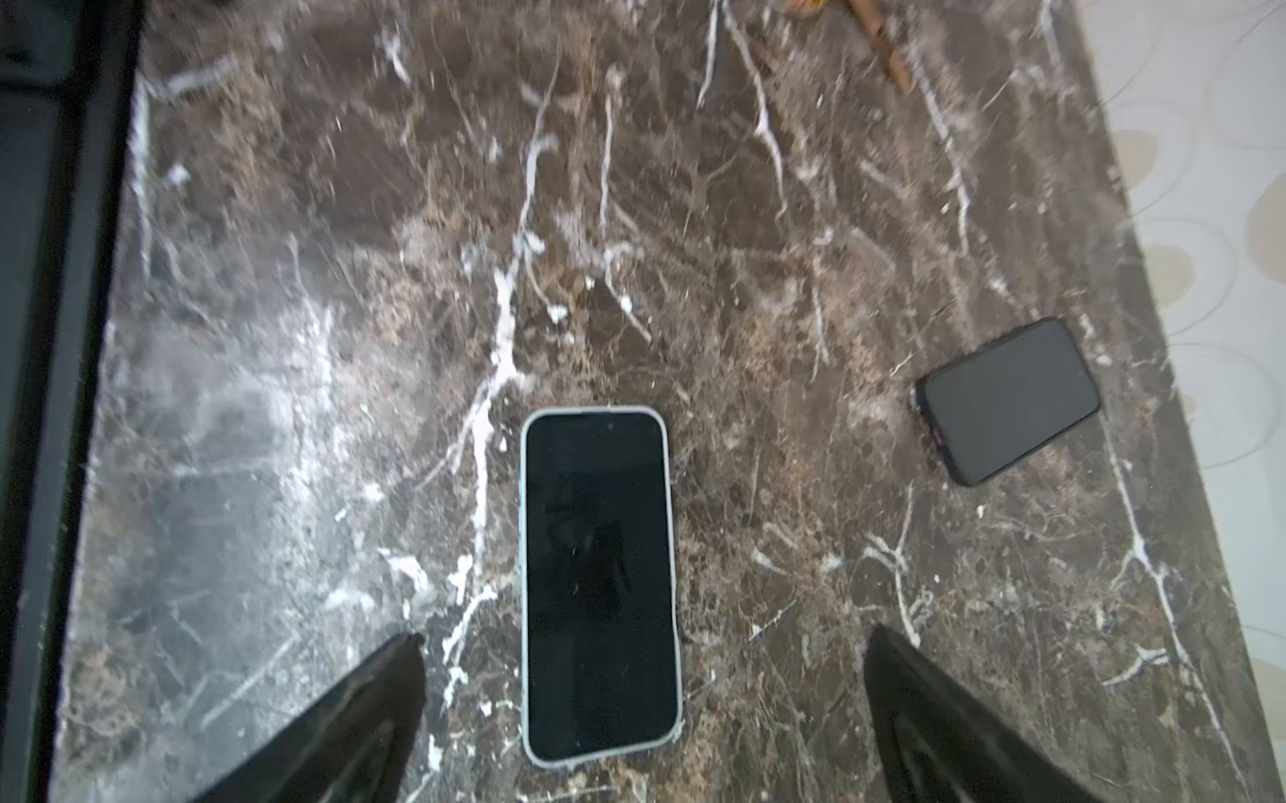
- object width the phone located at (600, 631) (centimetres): 7.4
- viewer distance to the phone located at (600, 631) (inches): 8.5
